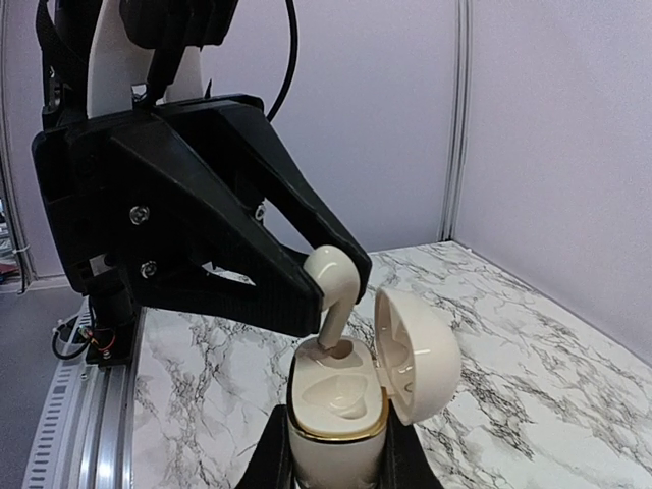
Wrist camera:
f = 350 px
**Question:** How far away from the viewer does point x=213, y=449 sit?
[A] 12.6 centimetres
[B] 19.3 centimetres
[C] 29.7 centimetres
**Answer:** [C]

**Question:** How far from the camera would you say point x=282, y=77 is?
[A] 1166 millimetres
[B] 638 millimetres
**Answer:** [B]

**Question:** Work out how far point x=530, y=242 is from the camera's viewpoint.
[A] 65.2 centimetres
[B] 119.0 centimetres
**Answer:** [A]

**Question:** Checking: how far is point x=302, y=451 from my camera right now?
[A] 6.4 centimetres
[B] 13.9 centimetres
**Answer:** [A]

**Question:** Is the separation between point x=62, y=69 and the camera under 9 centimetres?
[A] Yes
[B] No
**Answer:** [B]

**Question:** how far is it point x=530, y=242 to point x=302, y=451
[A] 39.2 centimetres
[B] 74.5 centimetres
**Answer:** [B]

